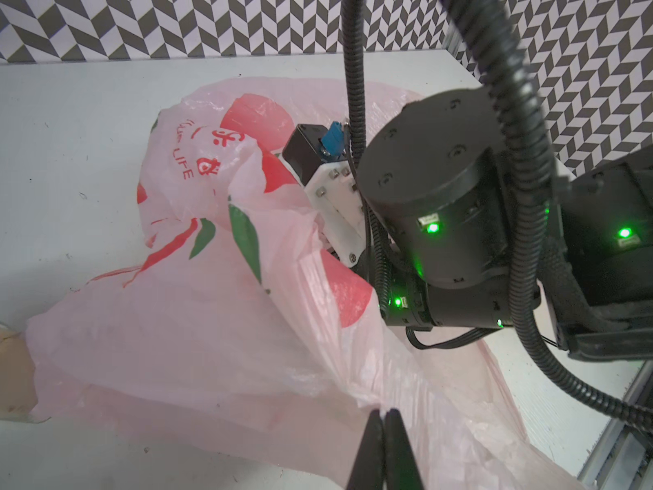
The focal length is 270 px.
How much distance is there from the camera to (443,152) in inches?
3.70

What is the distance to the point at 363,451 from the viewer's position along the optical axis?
6.6cm

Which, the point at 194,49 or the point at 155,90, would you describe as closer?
the point at 155,90

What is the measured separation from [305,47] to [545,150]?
602 millimetres

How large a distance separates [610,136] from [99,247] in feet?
2.704

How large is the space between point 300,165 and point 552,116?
2.201 feet

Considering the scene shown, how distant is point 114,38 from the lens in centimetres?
45.5

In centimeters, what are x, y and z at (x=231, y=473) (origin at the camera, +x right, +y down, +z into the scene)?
(-7.1, 16.3, 21.1)

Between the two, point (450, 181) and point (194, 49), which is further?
point (194, 49)

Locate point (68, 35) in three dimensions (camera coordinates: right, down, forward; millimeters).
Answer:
(-320, -246, 438)

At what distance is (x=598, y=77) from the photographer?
1.542 ft

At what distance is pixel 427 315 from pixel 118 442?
23.9cm

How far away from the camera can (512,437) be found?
0.227 m

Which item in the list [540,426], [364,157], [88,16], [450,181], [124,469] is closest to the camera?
[450,181]

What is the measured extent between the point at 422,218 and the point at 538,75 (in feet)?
2.377

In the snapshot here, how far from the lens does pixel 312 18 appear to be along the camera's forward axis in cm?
53.5

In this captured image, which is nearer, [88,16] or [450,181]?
[450,181]

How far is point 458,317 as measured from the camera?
150 millimetres

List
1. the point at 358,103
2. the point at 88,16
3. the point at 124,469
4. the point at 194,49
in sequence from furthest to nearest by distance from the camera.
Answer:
the point at 194,49
the point at 88,16
the point at 124,469
the point at 358,103

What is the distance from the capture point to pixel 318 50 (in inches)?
22.77

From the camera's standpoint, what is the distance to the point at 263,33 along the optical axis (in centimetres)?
52.1

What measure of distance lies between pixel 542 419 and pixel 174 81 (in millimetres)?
622

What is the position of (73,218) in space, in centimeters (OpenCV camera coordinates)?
(-23.7, -2.1, 31.3)
